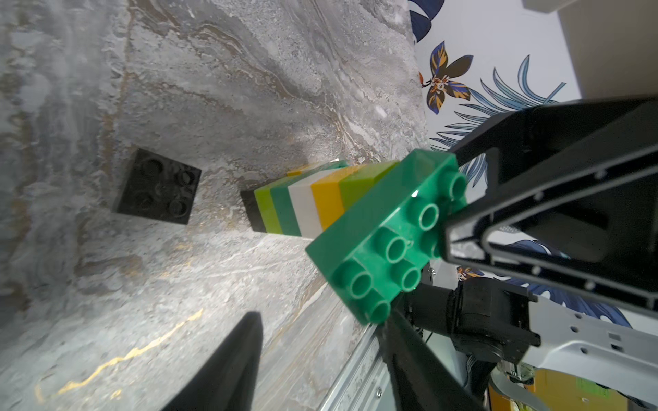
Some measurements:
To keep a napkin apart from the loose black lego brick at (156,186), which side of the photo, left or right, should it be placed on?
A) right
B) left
A
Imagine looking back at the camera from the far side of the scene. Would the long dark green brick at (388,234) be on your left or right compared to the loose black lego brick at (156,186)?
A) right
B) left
B
